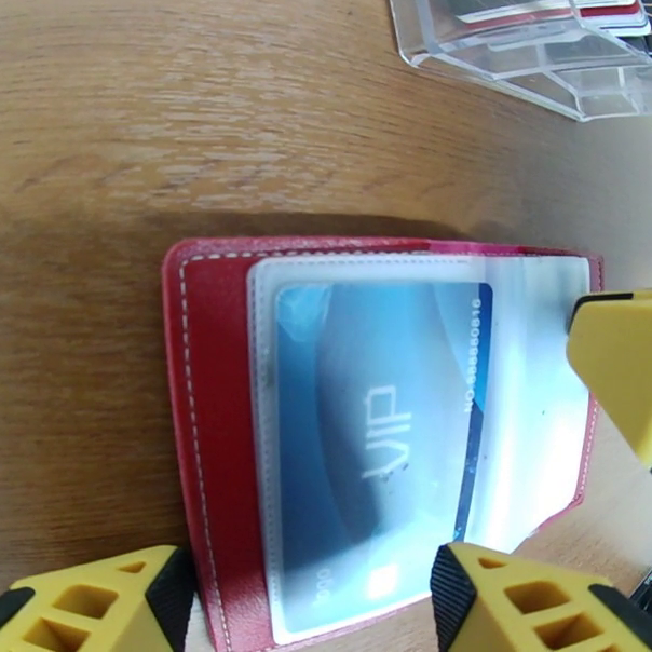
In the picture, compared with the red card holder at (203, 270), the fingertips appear lower.
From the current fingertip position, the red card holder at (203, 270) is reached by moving 22 mm to the left, 60 mm up and 14 mm forward.
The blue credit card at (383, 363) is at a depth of 90 mm.
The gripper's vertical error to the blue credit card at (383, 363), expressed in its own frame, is 38 mm up.
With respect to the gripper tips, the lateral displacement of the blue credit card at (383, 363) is 11 mm to the right.
